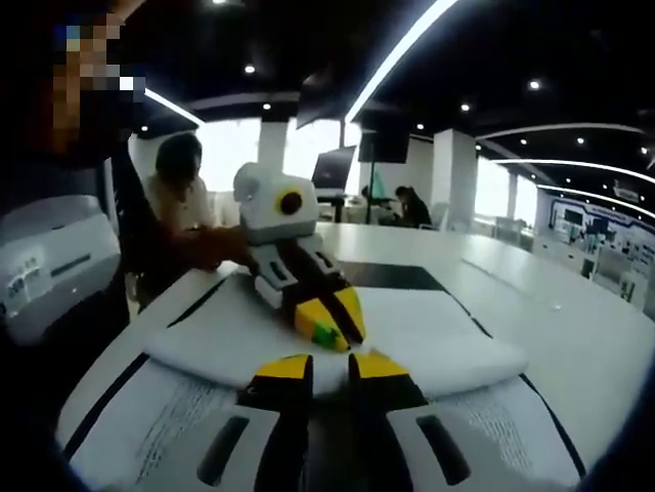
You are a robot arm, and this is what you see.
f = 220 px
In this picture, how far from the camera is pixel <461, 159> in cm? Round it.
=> 365 cm.
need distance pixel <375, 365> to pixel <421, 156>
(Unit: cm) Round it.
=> 527 cm.
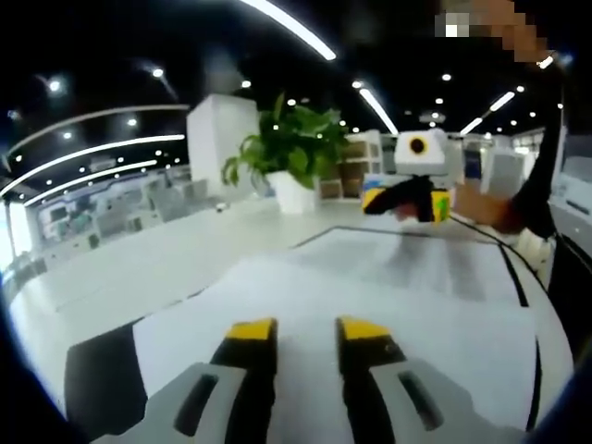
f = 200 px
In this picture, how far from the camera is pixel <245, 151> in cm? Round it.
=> 53 cm.
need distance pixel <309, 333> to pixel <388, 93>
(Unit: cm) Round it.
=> 453 cm.
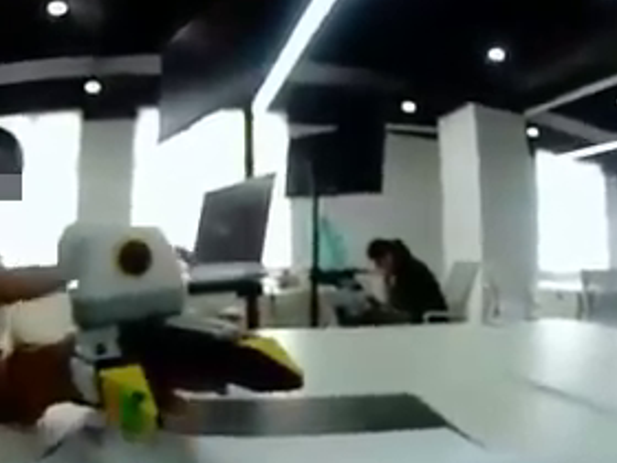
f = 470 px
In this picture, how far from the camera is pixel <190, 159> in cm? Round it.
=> 470 cm.
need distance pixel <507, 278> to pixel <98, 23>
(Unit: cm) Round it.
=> 445 cm.
